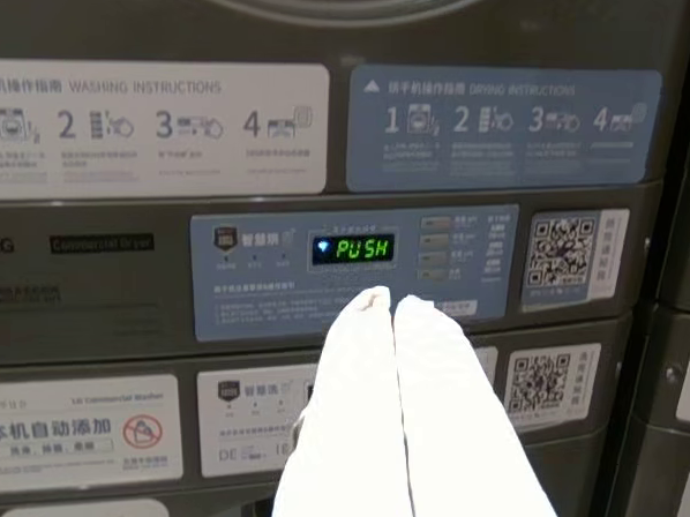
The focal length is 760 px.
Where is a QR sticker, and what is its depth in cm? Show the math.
Position in the image: (560, 254)
Endpoints: (557, 286), (565, 216)
Apparent size = sqrt((565 - 557)**2 + (286 - 216)**2) = 70 px
Real size ~ 6.5 cm
Depth = focal length * real size / apparent size = 760 * 6.5 / 70 = 70.6 cm
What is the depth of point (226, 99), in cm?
55.5
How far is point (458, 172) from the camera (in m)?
0.625
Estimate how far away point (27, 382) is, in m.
0.620
